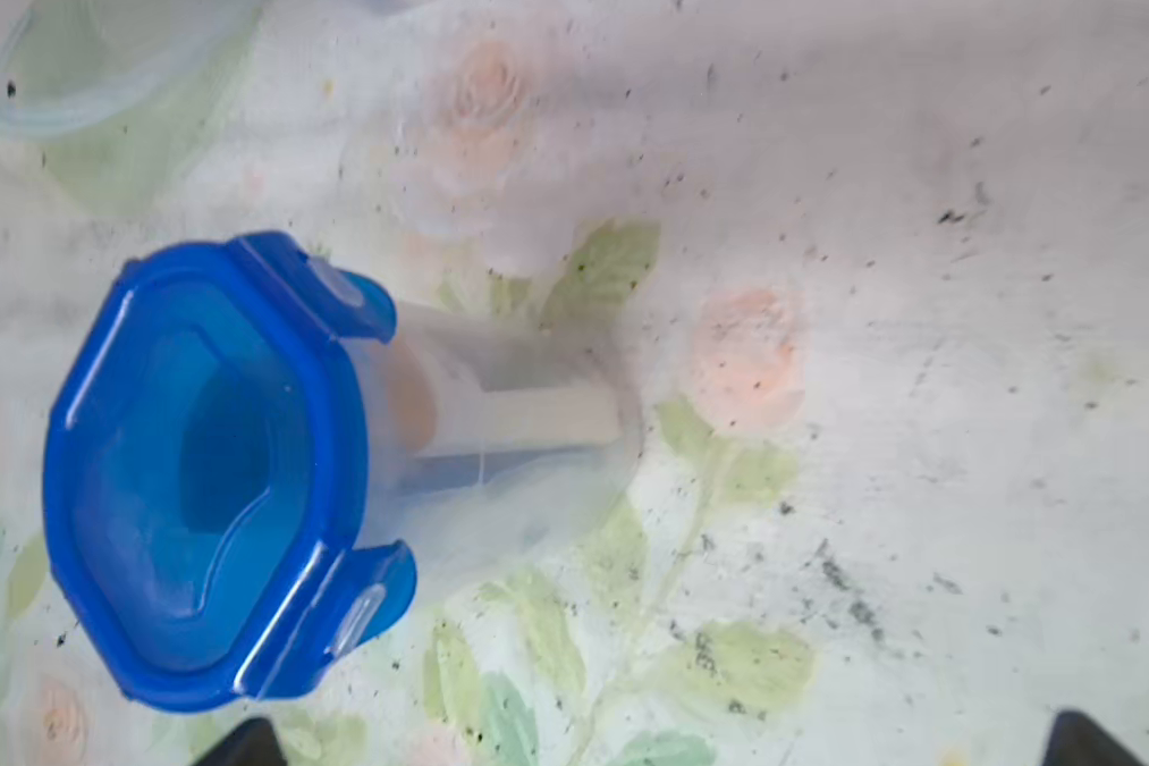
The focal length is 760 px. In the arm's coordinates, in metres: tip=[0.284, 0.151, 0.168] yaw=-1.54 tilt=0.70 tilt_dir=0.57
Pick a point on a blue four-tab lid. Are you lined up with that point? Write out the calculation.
Blue four-tab lid: pixel (205, 454)
Where the gripper would land, going straight down: (863, 547)
Gap right in the image ≈ -0.110 m
Gap up in the image ≈ 0.029 m
Image right, in the arm's axes = (cos(yaw), sin(yaw)) = (cos(-1.54), sin(-1.54)) = (0.031, -1.000)
Image up, in the arm's axes = (-sin(yaw), cos(yaw)) = (1.000, 0.031)
Move = gap right × image right + gap up × image up = -0.110 × (0.031, -1.000) + 0.029 × (1.000, 0.031) = (0.026, 0.111) m
Target = tip + move = (0.284, 0.151) + (0.026, 0.111) = (0.310, 0.262) m
Length of the move = √(0.026² + 0.111²) = 0.114 m
Lined up (within 0.02 m)? 0.114 ≥ 0.02, so no
